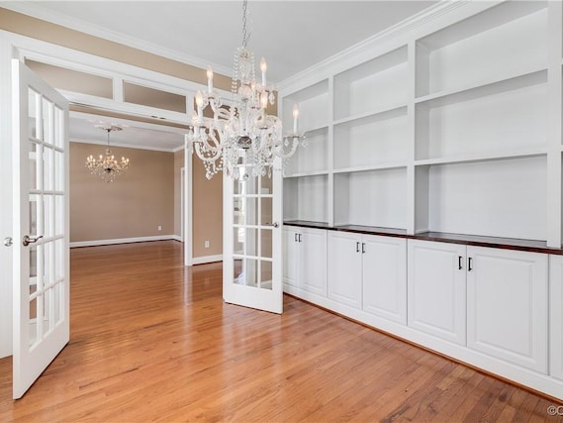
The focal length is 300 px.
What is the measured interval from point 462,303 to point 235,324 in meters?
2.06

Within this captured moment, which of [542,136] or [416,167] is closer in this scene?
[542,136]

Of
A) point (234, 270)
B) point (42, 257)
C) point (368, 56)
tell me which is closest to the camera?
point (42, 257)

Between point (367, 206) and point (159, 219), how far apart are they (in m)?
7.54

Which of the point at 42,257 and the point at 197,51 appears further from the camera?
the point at 197,51

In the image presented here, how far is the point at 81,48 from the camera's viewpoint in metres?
2.89

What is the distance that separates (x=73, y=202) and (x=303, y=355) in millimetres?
7916

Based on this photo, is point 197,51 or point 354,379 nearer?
point 354,379

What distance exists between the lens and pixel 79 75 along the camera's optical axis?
2.91 metres

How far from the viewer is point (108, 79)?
3.06 m

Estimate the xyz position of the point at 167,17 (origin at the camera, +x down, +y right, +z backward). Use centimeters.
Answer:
(-173, -101, -273)

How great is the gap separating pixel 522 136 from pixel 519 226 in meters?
0.70

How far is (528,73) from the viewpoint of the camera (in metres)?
2.03

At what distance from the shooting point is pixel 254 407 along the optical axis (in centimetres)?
182

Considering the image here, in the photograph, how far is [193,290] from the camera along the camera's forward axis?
423 cm

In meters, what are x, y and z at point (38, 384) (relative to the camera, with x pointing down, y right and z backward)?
(1.16, -1.63, -2.08)

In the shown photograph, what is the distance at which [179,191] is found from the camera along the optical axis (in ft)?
30.2

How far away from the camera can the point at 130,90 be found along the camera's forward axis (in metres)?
3.19

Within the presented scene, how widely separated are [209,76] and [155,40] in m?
1.59

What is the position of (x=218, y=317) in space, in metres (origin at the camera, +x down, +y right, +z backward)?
(1.13, -0.67, -3.24)

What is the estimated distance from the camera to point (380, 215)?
327 cm

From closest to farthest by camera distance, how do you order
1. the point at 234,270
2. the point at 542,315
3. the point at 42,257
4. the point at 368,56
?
the point at 542,315 → the point at 42,257 → the point at 368,56 → the point at 234,270

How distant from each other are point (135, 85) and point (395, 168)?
286cm
